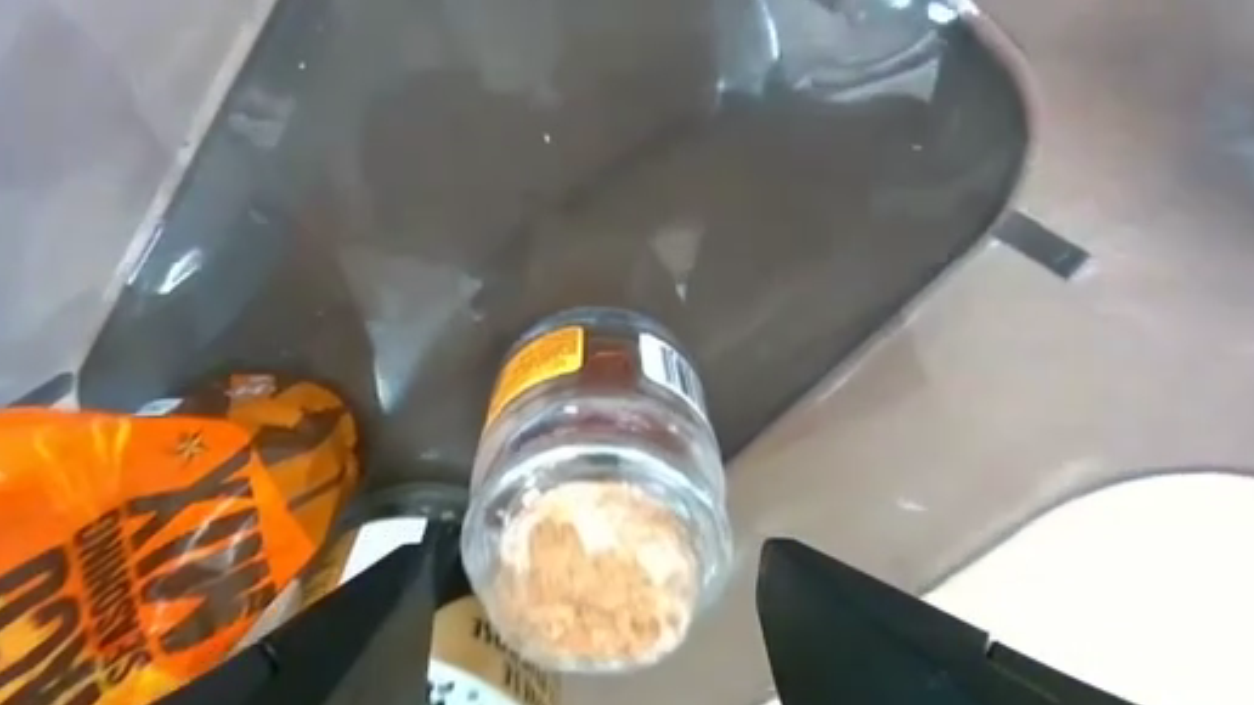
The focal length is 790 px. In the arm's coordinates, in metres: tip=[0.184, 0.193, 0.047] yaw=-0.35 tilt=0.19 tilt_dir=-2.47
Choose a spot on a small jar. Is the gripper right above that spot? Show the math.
Small jar: pixel (599, 487)
Where the gripper would land: (605, 384)
Offset right in the image ≈ -0.001 m
Offset up in the image ≈ 0.017 m (measured in the arm's xy plane; from this camera angle, the point appears below the landing spot)
Image right, in the arm's axes = (cos(yaw), sin(yaw)) = (cos(-0.35), sin(-0.35)) = (0.939, -0.343)
Image up, in the arm's axes = (-sin(yaw), cos(yaw)) = (0.343, 0.939)
Move = offset right · image right + offset up · image up = -0.001 · (0.939, -0.343) + 0.017 · (0.343, 0.939) = (0.005, 0.016) m
Goal = tip + move = (0.184, 0.193) + (0.005, 0.016) = (0.189, 0.209) m
Distance to move = √(0.005² + 0.016²) = 0.017 m
Lined up (within 0.02 m)? 0.017 < 0.02, so yes
